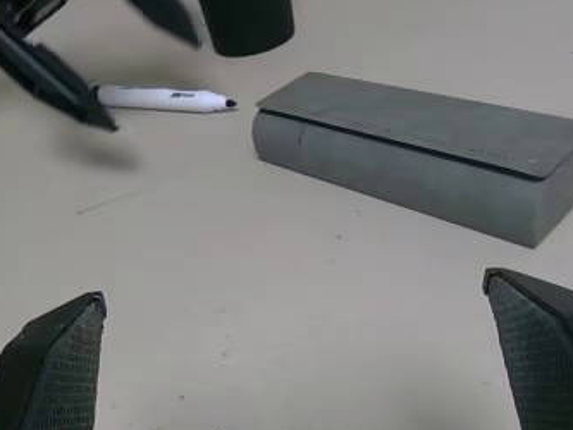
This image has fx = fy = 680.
Estimate the distance between the camera and the white marker @ (164, 102). Report lengths in metres.
Answer: I'd estimate 0.39 m.
distance camera the point at (310, 384)
Report lengths in metres.
Answer: The point at (310, 384) sits about 0.21 m away.
Work out how far the point at (126, 277) is from the camera's viewpoint. Report lengths in metres.
Answer: Estimated at 0.28 m.
